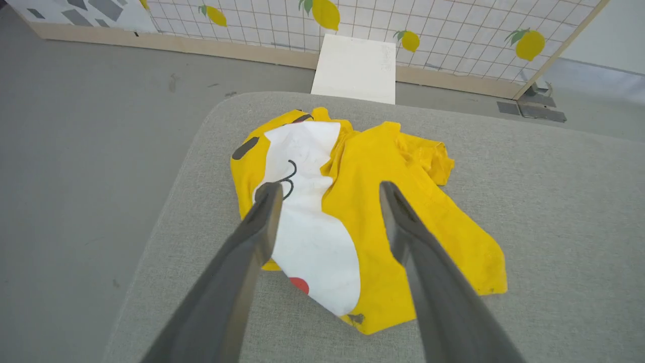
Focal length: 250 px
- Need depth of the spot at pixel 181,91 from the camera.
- 0.830m
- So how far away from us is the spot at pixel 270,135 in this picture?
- 0.252m
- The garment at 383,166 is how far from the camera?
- 0.231m
